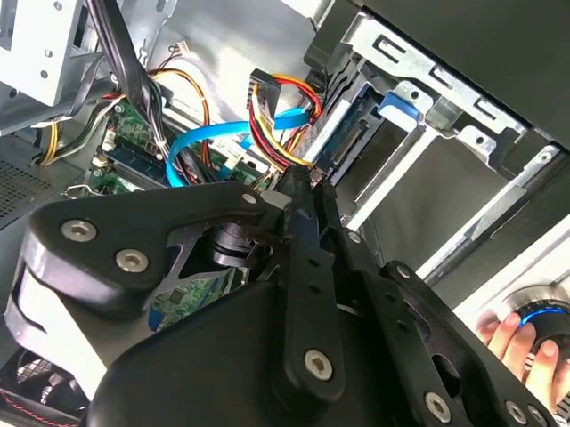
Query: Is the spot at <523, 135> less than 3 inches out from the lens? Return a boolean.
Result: False
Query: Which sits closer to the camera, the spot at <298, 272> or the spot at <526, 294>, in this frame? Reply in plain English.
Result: The spot at <298, 272> is closer to the camera.
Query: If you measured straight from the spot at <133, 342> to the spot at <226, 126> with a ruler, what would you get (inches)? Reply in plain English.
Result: approx 7 inches
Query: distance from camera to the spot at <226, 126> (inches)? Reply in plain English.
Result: 8 inches from the camera.
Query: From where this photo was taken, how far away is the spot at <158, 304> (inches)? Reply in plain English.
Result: I'd say 17 inches.
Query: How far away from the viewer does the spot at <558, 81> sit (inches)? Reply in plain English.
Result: Roughly 5 inches.
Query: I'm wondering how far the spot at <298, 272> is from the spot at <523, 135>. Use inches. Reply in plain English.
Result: approx 5 inches
